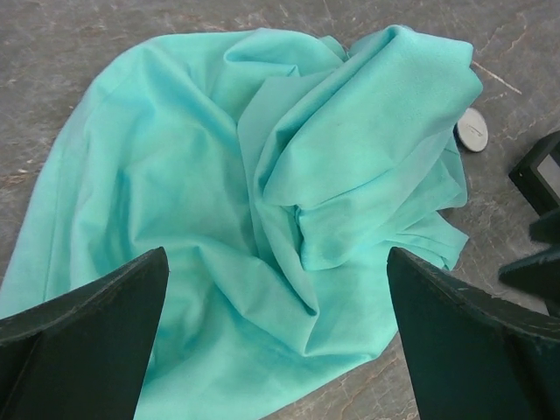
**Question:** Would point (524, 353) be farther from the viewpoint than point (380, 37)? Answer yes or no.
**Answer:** No.

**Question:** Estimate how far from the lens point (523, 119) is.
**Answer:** It's roughly 37.2 centimetres from the lens.

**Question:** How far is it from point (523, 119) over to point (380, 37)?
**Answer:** approx 26.7 centimetres

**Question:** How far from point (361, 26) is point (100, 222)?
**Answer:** Around 27.5 centimetres, point to point.

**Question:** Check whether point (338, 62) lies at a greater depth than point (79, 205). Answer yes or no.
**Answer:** Yes.

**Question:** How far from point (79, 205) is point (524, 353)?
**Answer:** Best guess: 20.8 centimetres.

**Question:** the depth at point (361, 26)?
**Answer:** 33.7 centimetres.

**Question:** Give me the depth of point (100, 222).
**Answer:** Its depth is about 20.6 centimetres.

